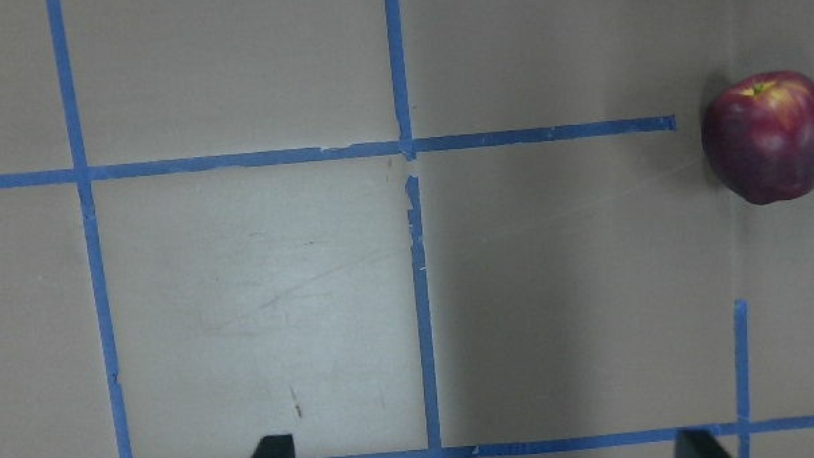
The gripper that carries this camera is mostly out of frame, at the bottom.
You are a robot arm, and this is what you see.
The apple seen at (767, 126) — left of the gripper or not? No.
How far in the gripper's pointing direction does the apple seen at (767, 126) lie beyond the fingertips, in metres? About 0.241 metres.
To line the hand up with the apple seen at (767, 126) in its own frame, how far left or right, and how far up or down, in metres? 0.195 metres to the right, 0.091 metres up.
